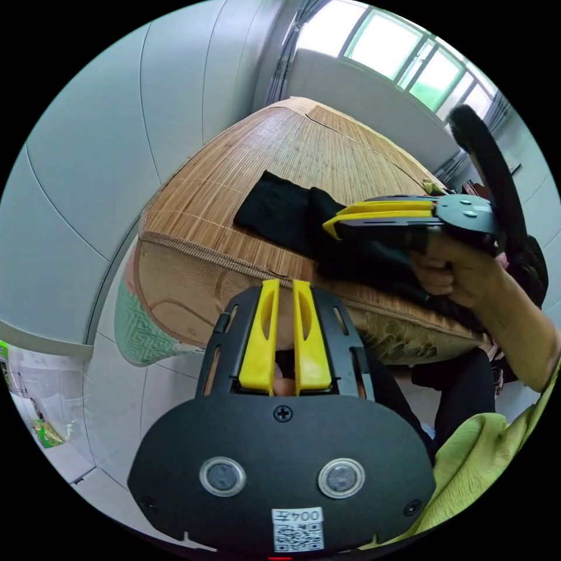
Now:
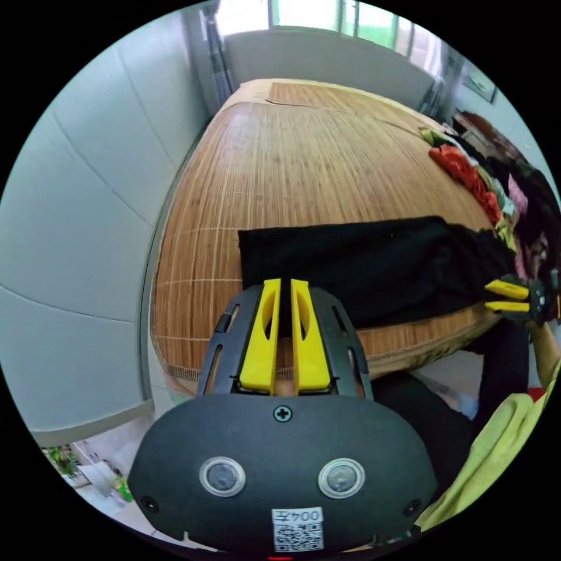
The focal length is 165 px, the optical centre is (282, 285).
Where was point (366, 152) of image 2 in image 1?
[367, 173]
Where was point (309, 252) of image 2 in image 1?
[300, 200]
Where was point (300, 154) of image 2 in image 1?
[315, 154]
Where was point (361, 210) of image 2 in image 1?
[348, 199]
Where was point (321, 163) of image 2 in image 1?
[328, 164]
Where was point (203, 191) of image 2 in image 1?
[236, 142]
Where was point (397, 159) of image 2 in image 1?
[391, 187]
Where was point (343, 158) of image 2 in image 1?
[347, 168]
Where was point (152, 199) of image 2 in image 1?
[172, 160]
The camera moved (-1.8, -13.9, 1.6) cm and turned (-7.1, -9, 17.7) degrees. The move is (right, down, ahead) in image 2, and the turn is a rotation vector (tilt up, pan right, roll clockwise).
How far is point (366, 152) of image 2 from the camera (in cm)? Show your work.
Match in image 1: (367, 173)
Lens distortion: too large to triangulate
Depth by eye ≈ 31.4 cm
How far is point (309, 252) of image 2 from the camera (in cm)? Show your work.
Match in image 1: (300, 200)
Lens distortion: too large to triangulate
Depth by eye ≈ 21.7 cm
